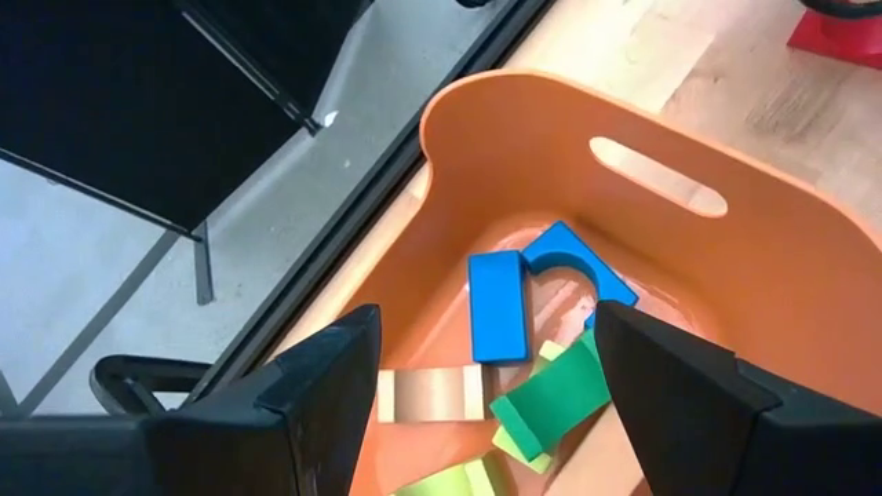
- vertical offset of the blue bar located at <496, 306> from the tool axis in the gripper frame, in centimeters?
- Move the gripper 5.6 centimeters down.
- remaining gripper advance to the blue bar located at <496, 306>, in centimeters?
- 12.4 centimeters more.
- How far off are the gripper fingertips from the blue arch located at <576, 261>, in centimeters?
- 15.2 centimeters in a straight line.
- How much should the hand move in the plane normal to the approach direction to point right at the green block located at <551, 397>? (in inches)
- Move 1.6 inches right and 3.2 inches down.
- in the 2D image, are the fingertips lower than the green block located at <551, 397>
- No.
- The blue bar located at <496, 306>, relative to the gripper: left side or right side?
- I'd say right.
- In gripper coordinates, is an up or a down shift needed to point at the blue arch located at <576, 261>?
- Go down.
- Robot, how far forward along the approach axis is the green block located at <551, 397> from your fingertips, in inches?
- 3.1 inches from the fingertips.
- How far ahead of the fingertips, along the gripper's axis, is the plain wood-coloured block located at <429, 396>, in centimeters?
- About 11.0 centimeters.
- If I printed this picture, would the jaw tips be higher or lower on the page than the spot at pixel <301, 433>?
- In the picture, the jaw tips appear higher than the spot at pixel <301, 433>.
